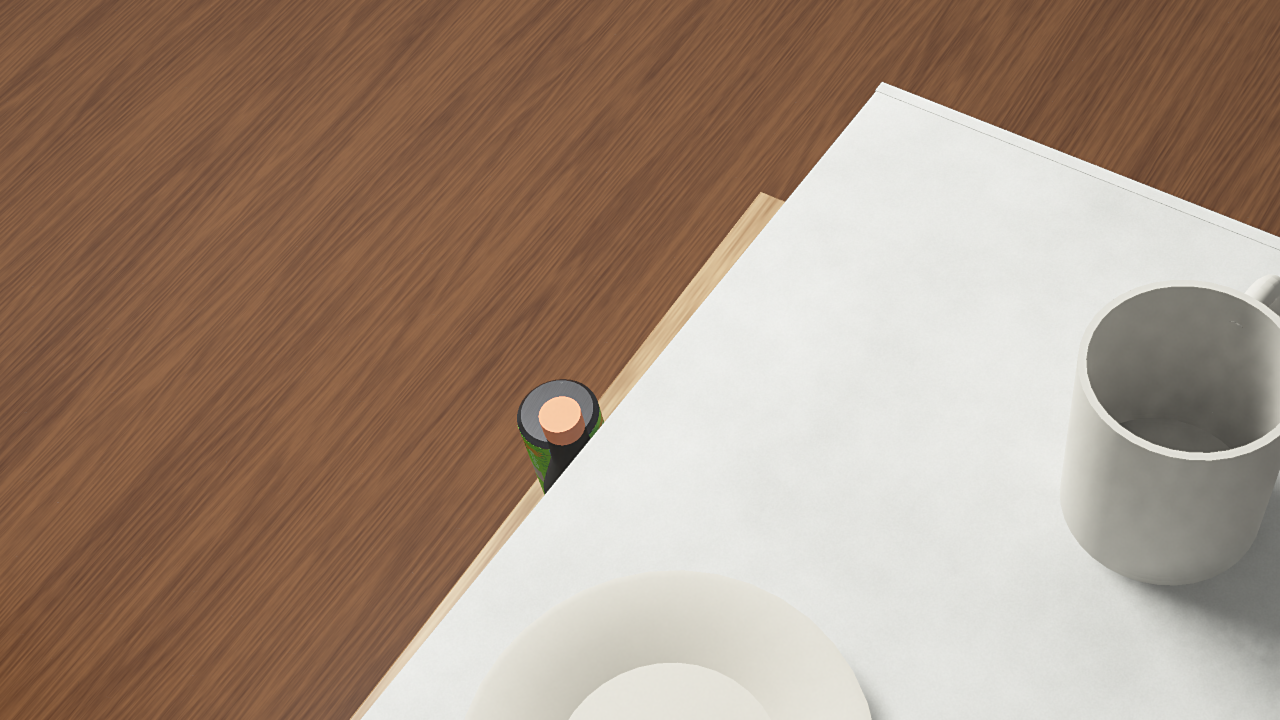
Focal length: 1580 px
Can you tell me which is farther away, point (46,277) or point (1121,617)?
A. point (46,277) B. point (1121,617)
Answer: A
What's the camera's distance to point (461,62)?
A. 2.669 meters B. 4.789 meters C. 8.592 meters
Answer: A
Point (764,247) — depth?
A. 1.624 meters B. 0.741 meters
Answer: B
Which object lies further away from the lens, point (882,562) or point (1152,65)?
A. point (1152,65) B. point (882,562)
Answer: A
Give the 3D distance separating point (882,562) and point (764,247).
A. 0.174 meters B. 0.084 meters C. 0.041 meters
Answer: A
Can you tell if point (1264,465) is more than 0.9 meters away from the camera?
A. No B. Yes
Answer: A
